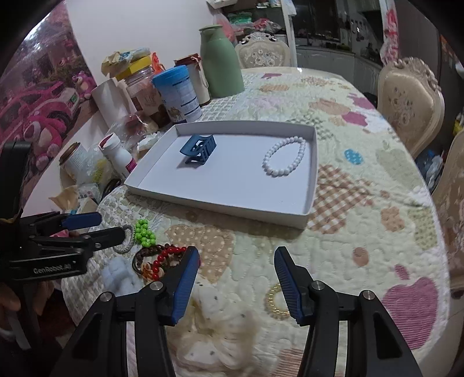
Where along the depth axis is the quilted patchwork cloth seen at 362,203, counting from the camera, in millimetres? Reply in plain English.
Measured from the camera, the quilted patchwork cloth seen at 362,203 is 219 millimetres away.

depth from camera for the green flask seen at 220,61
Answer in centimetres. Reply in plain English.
The depth of the green flask seen at 220,61 is 44.4 centimetres.

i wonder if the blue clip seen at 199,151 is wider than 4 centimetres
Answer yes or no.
yes

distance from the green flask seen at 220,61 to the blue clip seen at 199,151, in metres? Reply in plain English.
In the real scene, the green flask seen at 220,61 and the blue clip seen at 199,151 are separated by 0.394 metres, point to point.

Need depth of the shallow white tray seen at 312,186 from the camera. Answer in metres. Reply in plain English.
The shallow white tray seen at 312,186 appears at a camera distance of 0.231 metres.

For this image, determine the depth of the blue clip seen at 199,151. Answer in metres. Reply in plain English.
The distance from the camera to the blue clip seen at 199,151 is 0.317 metres.

